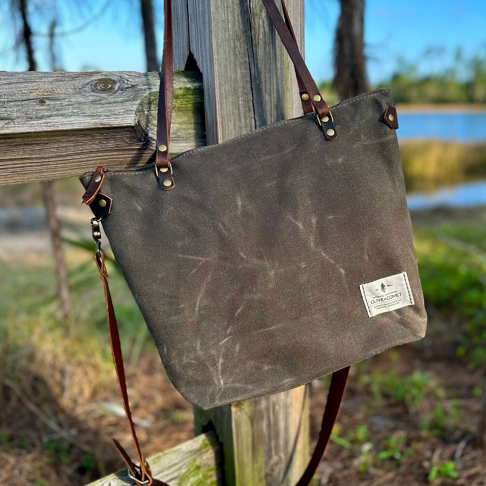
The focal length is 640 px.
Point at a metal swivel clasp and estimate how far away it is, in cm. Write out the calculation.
Pixel: (96, 233)
Endpoints: (94, 218), (99, 253)
Size in the image = √((99 − 94)² + (253 − 218)²) = 35 px
Physical size ≈ 3.9 cm
Distance from the camera = focal length × physical size / size in the image = 640 × 3.9 / 35 = 71.3 cm
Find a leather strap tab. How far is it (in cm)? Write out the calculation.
Pixel: (94, 185)
Endpoints: (86, 203), (103, 166)
Size in the image = √((103 − 86)² + (203 − 166)²) = 41 px
Physical size ≈ 4.4 cm
Distance from the camera = focal length × physical size / size in the image = 640 × 4.4 / 41 = 68.7 cm
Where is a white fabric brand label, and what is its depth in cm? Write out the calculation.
Pixel: (386, 294)
Endpoints: (363, 301), (409, 287)
Size in the image = √((409 − 363)² + (301 − 287)²) = 48 px
Physical size ≈ 5.8 cm
Distance from the camera = focal length × physical size / size in the image = 640 × 5.8 / 48 = 77.3 cm
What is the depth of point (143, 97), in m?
0.755
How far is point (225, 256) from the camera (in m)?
0.727
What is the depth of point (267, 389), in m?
0.743
